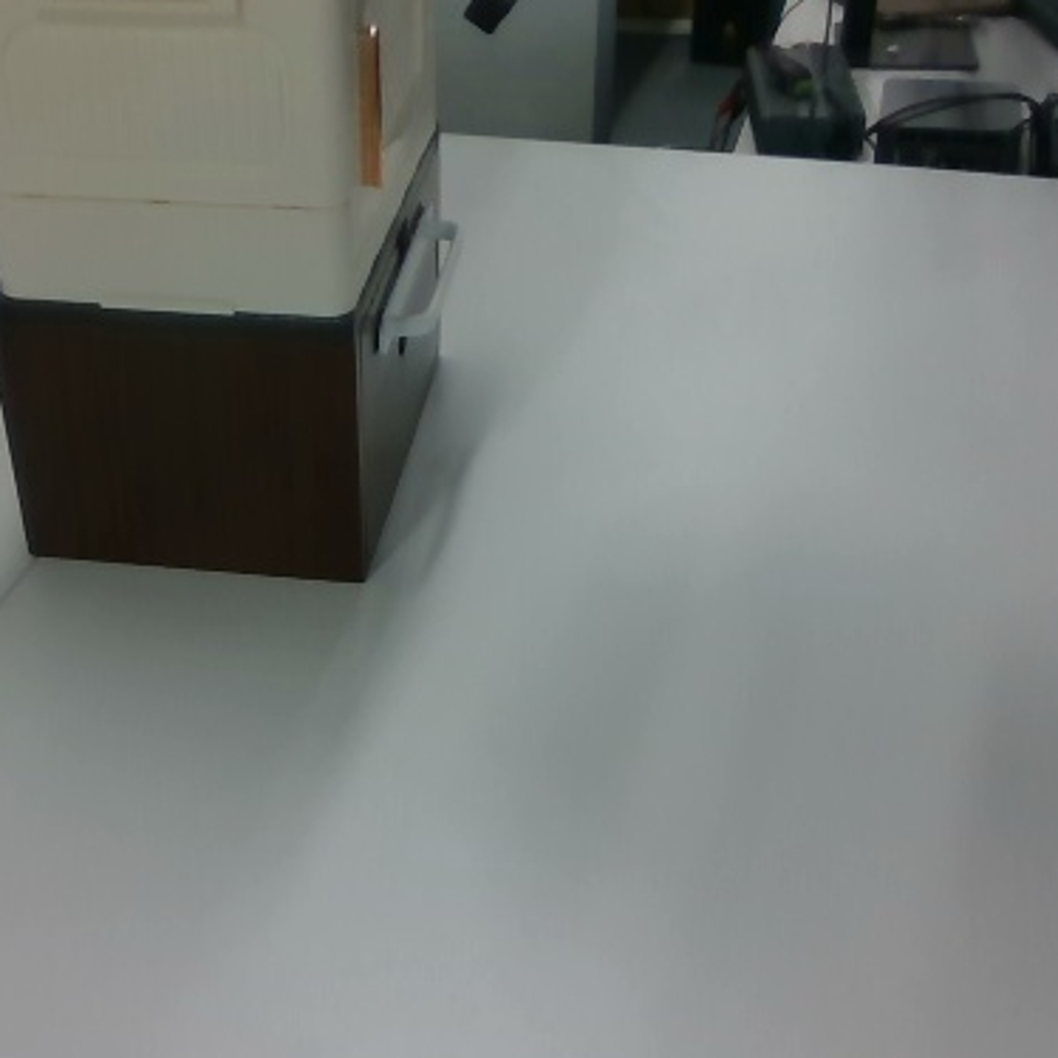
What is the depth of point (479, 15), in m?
1.05
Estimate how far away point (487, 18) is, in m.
1.04
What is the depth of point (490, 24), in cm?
104.7
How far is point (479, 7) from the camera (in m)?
1.04
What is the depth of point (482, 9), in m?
1.04
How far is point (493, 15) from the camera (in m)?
1.04
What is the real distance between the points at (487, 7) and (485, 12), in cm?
0.4
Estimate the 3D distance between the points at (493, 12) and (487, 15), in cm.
0.4
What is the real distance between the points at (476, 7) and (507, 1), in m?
0.02
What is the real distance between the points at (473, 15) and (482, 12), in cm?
1.0
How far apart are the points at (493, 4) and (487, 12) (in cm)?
0.7
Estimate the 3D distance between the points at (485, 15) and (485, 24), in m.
0.01
